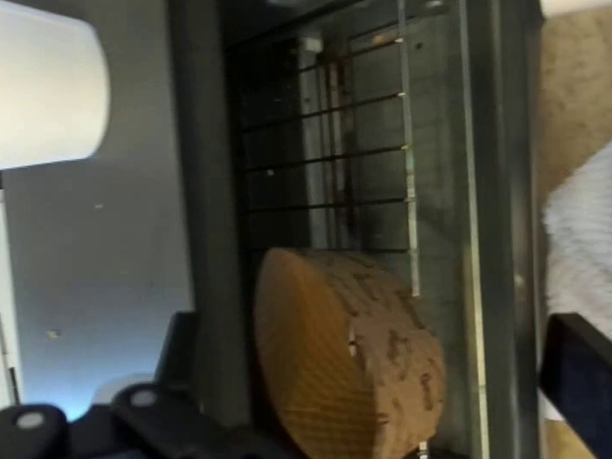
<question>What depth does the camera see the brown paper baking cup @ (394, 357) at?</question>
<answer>26.1 centimeters or so.</answer>
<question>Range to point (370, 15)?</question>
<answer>Somewhere near 37.1 centimeters.</answer>
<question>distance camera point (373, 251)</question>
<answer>Close to 40.2 centimeters.</answer>
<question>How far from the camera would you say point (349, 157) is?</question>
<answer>Estimated at 40.1 centimeters.</answer>
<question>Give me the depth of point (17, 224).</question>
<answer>It's roughly 32.3 centimeters from the lens.</answer>
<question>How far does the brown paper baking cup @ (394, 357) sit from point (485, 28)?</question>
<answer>I get 17.5 centimeters.</answer>
